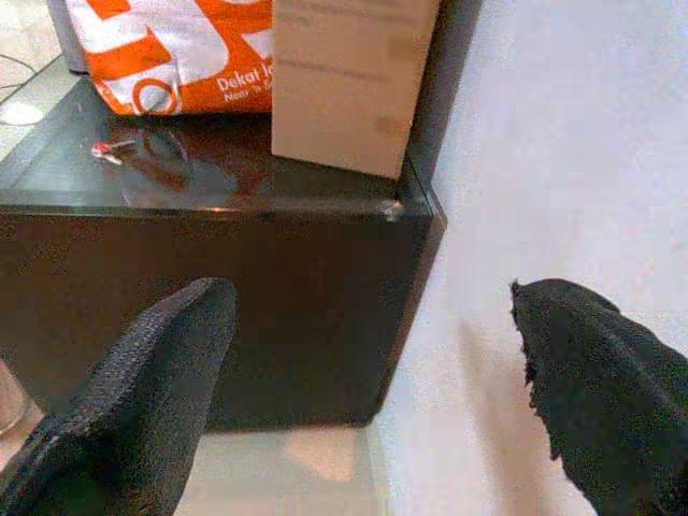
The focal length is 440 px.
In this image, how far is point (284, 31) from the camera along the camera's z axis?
0.457 metres

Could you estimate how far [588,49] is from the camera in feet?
0.881

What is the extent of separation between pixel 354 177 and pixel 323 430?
561 millimetres

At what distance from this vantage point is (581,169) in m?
0.274

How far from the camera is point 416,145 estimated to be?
59.6 centimetres

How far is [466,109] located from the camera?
45.0 cm

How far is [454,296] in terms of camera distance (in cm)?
48.0

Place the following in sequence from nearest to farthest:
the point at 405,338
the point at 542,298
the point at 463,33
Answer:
1. the point at 542,298
2. the point at 463,33
3. the point at 405,338

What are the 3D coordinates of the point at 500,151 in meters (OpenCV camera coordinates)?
(0.136, -0.092, 0.380)

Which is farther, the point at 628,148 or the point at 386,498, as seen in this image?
the point at 386,498

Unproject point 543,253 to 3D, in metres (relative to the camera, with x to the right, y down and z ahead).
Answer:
(0.143, -0.001, 0.312)

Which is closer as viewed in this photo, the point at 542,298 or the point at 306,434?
the point at 542,298

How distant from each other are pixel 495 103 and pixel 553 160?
0.113 metres

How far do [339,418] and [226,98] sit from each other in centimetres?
60.3

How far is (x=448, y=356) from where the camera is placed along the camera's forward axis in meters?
0.494

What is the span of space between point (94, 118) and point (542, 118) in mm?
583

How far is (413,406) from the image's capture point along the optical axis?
640 mm

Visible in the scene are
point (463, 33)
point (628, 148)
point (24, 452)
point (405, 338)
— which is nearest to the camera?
point (24, 452)

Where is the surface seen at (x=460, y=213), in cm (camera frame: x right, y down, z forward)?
(12.4, -4.5, 46.5)

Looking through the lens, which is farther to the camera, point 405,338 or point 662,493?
point 405,338

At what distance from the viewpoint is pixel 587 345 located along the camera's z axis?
0.253 ft

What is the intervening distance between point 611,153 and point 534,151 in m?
0.079
